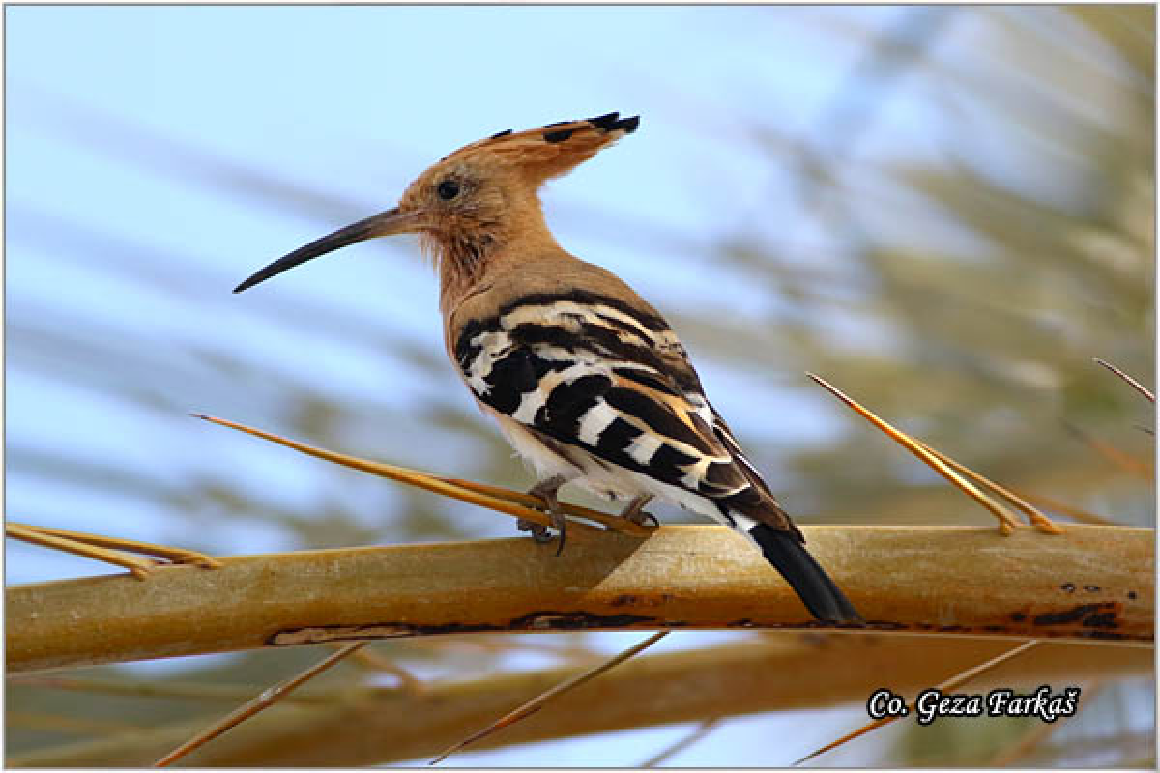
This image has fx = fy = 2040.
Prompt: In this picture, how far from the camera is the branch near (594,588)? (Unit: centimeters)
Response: Approx. 69.2 cm.

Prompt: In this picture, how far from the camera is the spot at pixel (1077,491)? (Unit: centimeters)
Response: Approx. 87.1 cm.

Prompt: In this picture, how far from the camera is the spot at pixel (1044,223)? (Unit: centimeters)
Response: Approx. 87.6 cm.

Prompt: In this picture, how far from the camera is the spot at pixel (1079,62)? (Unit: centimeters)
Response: Approx. 88.8 cm.

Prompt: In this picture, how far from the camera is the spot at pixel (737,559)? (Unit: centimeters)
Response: Approx. 69.5 cm.

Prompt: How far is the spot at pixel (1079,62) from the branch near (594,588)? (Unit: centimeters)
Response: Approx. 35.7 cm.

